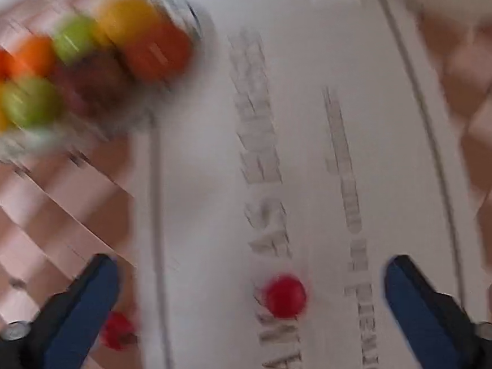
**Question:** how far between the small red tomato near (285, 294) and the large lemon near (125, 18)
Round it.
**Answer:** 0.25m or so.

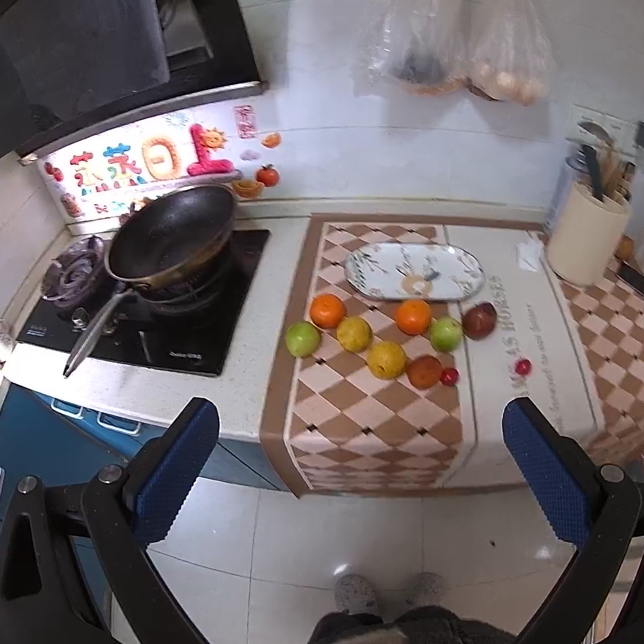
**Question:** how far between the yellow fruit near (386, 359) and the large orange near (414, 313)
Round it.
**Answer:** 0.11m or so.

